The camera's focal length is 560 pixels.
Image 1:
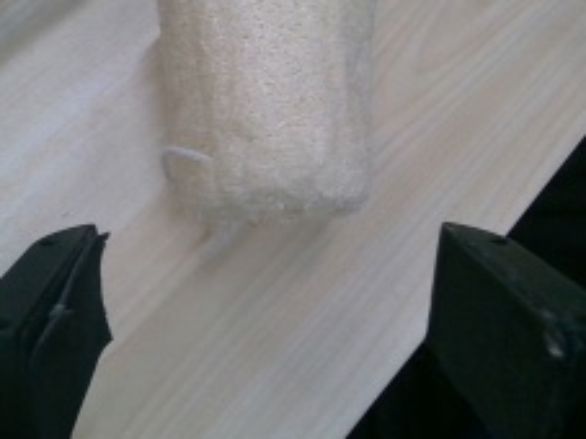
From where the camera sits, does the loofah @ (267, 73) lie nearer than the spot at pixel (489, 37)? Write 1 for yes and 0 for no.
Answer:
1
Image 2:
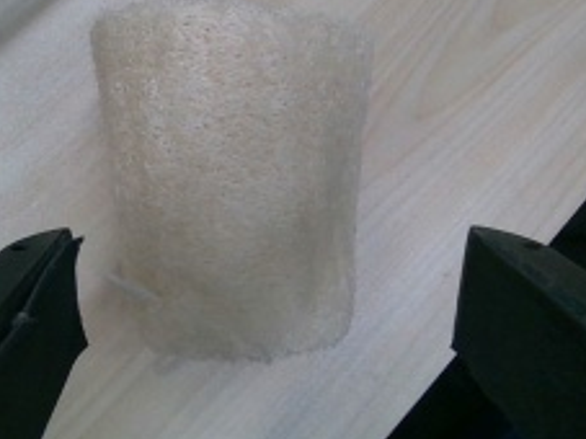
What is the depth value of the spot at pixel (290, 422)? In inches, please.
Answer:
about 7.3 inches
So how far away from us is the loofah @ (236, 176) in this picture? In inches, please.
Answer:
about 4.4 inches
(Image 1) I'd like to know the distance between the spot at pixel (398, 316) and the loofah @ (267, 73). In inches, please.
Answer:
about 4.4 inches
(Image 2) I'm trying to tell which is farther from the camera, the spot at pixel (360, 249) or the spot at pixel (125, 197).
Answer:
the spot at pixel (360, 249)
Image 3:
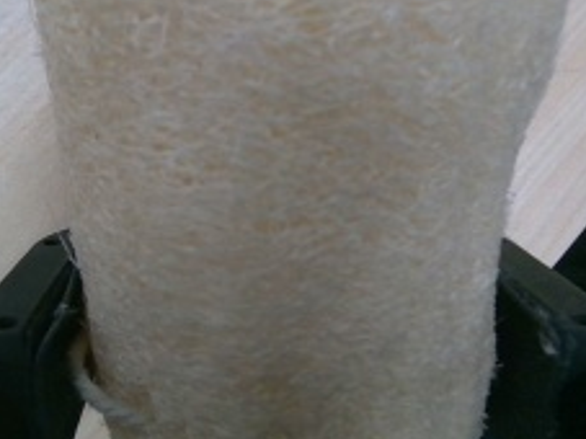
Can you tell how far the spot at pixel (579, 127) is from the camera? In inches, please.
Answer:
about 7.0 inches
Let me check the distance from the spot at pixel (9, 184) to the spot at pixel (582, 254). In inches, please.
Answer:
about 9.0 inches
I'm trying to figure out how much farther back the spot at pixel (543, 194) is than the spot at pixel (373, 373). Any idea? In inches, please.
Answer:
about 4.9 inches
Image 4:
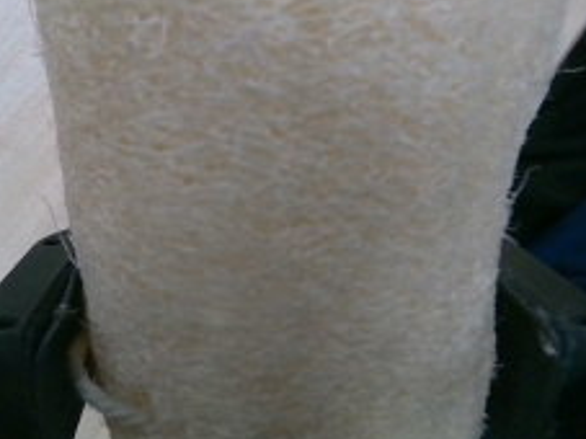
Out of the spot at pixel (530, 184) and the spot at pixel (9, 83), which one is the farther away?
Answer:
the spot at pixel (530, 184)
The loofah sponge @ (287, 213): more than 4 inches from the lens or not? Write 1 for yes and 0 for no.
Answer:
0
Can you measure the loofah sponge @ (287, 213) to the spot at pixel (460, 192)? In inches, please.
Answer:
about 0.7 inches
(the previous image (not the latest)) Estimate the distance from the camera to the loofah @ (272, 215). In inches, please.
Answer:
about 1.8 inches
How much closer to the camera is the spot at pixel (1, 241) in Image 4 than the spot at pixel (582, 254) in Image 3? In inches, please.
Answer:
3.8 inches
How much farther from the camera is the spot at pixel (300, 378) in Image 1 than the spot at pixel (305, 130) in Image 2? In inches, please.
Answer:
3.4 inches
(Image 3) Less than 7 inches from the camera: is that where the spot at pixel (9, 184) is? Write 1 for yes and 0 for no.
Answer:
1
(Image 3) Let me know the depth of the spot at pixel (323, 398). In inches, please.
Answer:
about 2.0 inches
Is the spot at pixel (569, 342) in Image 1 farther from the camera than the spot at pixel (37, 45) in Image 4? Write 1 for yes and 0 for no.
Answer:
0
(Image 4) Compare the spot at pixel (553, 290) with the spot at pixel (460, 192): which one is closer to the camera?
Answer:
the spot at pixel (460, 192)
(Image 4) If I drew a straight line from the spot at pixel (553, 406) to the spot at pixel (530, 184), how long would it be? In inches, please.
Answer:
about 9.8 inches
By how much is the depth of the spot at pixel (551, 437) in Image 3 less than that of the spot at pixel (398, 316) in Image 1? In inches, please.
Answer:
5.6 inches
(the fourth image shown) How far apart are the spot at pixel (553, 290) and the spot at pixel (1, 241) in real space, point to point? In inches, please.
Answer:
about 5.7 inches
